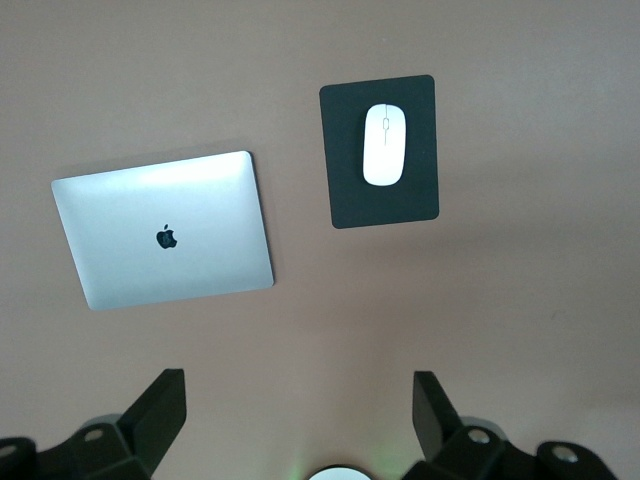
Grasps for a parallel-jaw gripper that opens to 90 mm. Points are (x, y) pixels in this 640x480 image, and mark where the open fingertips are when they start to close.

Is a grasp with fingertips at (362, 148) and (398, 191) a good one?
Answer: No

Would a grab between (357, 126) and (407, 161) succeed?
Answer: Yes

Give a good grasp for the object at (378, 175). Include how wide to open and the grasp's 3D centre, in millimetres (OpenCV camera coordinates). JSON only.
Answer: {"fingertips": [[356, 144], [409, 147]], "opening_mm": 78, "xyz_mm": [87, -143, 564]}

